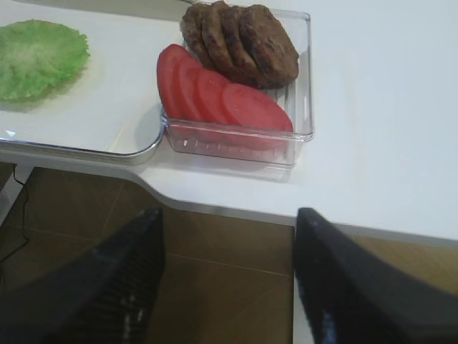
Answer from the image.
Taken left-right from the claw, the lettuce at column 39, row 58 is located 200 mm to the left.
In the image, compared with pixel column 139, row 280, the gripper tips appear higher.
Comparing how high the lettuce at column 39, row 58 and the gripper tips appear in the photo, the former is higher.
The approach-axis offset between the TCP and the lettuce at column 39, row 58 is 284 mm.
